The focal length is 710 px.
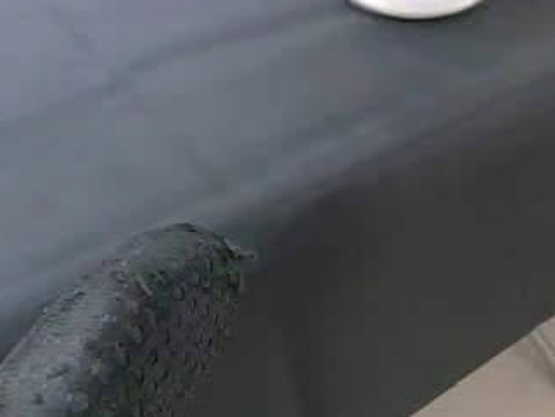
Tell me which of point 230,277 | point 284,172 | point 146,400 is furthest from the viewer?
point 284,172

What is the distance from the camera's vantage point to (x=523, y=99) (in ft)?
0.648

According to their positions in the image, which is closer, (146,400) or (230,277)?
(146,400)

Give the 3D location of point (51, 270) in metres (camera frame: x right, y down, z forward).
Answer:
(-0.047, 0.013, 0.157)

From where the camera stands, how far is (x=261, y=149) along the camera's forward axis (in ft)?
0.599

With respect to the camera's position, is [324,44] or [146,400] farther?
[324,44]

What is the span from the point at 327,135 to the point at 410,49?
47mm

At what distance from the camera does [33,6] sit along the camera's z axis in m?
0.233

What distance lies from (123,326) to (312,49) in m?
0.156

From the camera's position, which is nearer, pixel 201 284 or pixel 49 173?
pixel 201 284

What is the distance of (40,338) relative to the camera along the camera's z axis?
0.069m

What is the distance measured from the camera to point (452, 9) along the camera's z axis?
8.63 inches

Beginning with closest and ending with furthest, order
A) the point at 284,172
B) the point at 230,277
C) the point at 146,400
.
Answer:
the point at 146,400, the point at 230,277, the point at 284,172

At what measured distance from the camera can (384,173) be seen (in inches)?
7.17

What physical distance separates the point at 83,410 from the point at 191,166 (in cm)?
11.9

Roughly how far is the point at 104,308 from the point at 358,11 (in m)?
0.177

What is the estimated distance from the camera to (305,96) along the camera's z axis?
7.78 inches

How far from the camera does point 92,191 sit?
17.4 centimetres

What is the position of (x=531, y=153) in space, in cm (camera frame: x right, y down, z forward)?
(7.5, -1.6, 20.1)

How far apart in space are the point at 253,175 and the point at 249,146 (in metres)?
0.011

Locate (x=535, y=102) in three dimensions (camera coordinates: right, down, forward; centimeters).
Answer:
(7.6, -3.1, 19.8)

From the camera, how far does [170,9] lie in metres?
0.231

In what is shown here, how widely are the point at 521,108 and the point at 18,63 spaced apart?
145 mm
